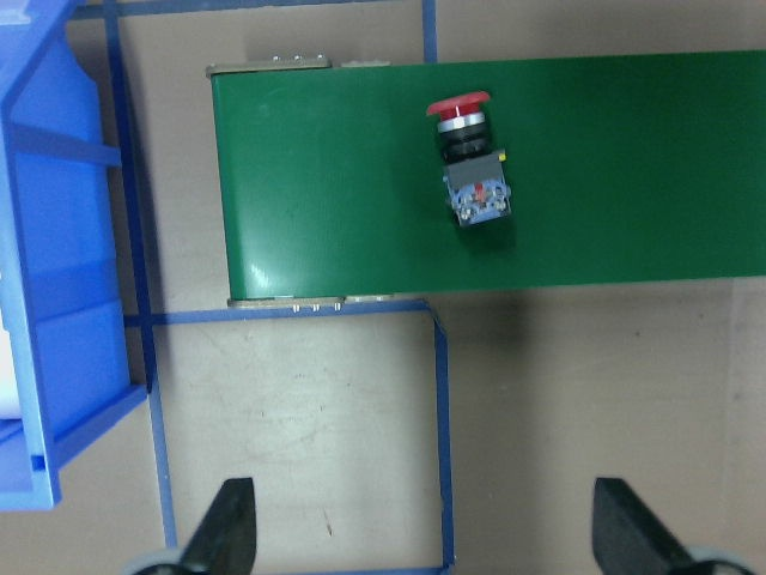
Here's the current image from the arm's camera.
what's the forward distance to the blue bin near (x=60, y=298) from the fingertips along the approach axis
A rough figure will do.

About 20 centimetres.

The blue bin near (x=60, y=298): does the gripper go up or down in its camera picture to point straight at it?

Up.

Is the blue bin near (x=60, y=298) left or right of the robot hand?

Left.

